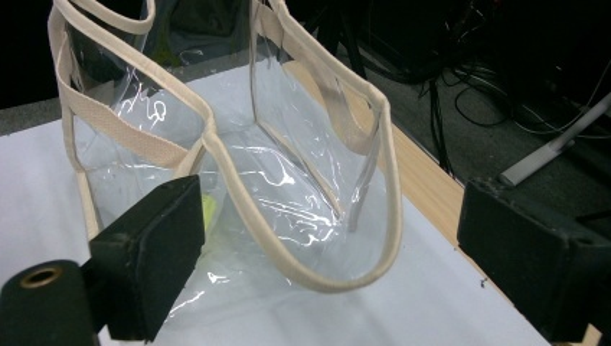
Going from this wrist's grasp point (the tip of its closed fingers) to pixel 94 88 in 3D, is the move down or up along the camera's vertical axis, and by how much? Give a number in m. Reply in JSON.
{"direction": "up", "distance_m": 0.074}

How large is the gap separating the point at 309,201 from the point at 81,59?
25.0 cm

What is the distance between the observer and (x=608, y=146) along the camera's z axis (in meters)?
1.44

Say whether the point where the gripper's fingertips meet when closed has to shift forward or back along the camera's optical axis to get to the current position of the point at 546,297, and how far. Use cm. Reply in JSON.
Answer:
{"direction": "back", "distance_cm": 4.7}

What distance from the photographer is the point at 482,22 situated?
1.56m

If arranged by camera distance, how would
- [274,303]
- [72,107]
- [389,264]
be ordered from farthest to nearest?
[274,303], [72,107], [389,264]

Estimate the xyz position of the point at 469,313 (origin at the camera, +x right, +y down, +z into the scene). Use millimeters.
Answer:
(164, 141, 311)

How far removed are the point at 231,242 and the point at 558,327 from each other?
297mm

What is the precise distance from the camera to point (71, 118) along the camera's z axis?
294mm

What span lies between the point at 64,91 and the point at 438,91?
63.93 inches

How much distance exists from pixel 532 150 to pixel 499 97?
0.35 metres

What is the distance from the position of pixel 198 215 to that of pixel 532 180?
4.998 feet

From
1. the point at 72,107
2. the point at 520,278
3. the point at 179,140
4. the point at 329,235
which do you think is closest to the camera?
the point at 520,278

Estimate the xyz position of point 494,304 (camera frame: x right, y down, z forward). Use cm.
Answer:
(19.5, 13.6, 31.9)

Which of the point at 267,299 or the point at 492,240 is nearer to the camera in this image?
the point at 492,240

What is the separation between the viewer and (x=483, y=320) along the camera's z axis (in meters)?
0.31

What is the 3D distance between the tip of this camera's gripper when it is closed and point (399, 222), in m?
0.05

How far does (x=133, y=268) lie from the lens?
6.0 centimetres

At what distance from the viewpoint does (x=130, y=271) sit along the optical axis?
6.0 cm

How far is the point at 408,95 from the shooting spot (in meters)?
1.52

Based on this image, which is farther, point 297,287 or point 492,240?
point 297,287

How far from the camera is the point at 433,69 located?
1555 mm

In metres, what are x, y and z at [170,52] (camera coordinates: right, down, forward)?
(-0.150, -0.134, 0.349)

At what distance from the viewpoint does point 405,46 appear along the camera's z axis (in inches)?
59.91

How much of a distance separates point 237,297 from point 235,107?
0.842 ft

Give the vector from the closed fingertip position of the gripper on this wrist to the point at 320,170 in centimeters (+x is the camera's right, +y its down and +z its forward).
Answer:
(1.1, -0.9, 27.9)
